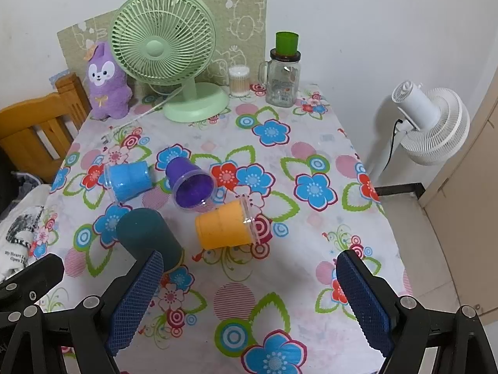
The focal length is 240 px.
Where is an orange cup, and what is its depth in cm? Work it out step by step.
Position in the image: (226, 225)
Edges: (218, 207), (231, 246)
Size in the image = √((231 - 218)² + (246 - 207)²) = 41 px
Real size ≈ 5.9 cm
Distance = focal length × real size / size in the image = 240 × 5.9 / 41 = 34.5 cm
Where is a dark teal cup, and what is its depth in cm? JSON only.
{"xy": [150, 234], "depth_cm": 26.1}
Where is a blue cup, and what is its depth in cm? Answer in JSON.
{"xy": [129, 175], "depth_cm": 38.0}
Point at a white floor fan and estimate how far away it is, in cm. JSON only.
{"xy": [432, 121], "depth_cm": 56.5}
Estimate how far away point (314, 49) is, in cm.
59.6
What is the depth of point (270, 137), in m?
0.515
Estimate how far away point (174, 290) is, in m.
0.317
